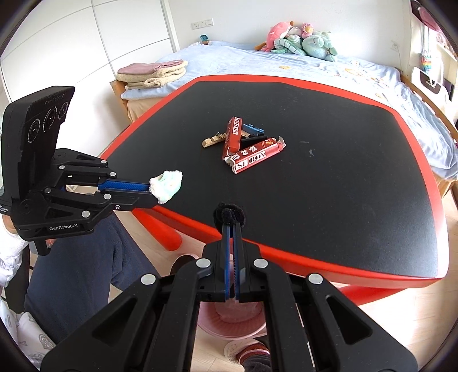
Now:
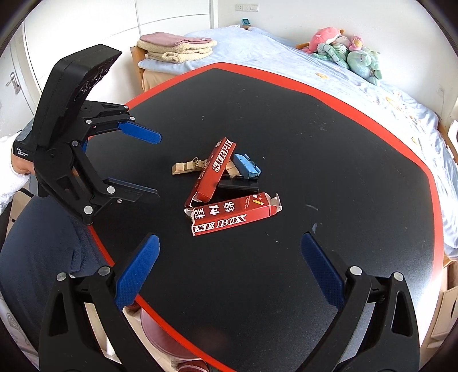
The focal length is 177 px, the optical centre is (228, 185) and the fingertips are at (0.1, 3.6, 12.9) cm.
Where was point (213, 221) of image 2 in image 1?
[246, 158]
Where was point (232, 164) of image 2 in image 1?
[243, 131]
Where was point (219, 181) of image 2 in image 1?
[240, 139]
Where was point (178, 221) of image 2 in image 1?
[221, 170]
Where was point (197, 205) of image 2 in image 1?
[232, 153]
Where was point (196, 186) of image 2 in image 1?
[225, 146]
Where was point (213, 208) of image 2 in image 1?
[243, 152]
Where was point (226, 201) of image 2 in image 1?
[250, 146]
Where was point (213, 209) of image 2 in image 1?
[243, 152]
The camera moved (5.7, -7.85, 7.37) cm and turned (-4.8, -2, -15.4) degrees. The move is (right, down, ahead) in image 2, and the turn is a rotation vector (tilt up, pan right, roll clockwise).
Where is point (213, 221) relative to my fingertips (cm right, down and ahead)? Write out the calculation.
In image 1: (246, 158)
Lens distortion: small
Without the rotation = (246, 158) rotated by (4.8, 2, 15.4) degrees = (261, 149)
Parallax in y = 149 - 221 = -72 px
Pixels from centre = 149 - 185 = -36 px
Depth = (focal length × move down - pixels from centre × move ahead) / parallax = (177 × (-7.85) - (-36) × 7.37) / (-72) = (-1389.45 - (-265.32)) / (-72) = -1124.13 / (-72) = 15.6 cm
Right of the camera = (x - centre x) × depth / focal length = (213 - 228) × 15.6 / 177 = -1.3 cm
Down from the camera = (y - centre y) × depth / focal length = (221 - 185) × 15.6 / 177 = 3.2 cm
From the fingertips = (right, down, depth) - fingertips = (-1.3, 3.2, 15.6) - (0.1, 3.6, 12.9) = (-1.4, -0.4, 2.7) cm
Between the fingers? no
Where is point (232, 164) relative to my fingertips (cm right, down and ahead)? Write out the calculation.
In image 1: (243, 131)
Lens distortion: small
Without the rotation = (243, 131) rotated by (4.8, 2, 15.4) degrees = (266, 121)
Parallax in y = 121 - 164 = -43 px
Pixels from centre = 121 - 185 = -64 px
Depth = (focal length × move down - pixels from centre × move ahead) / parallax = (177 × (-7.85) - (-64) × 7.37) / (-43) = (-1389.45 - (-471.68)) / (-43) = -917.77 / (-43) = 21.3 cm
Right of the camera = (x - centre x) × depth / focal length = (232 - 228) × 21.3 / 177 = 0.5 cm
Down from the camera = (y - centre y) × depth / focal length = (164 - 185) × 21.3 / 177 = -2.5 cm
From the fingertips = (right, down, depth) - fingertips = (0.5, -2.5, 21.3) - (0.1, 3.6, 12.9) = (0.4, -6.1, 8.4) cm
Between the fingers? no
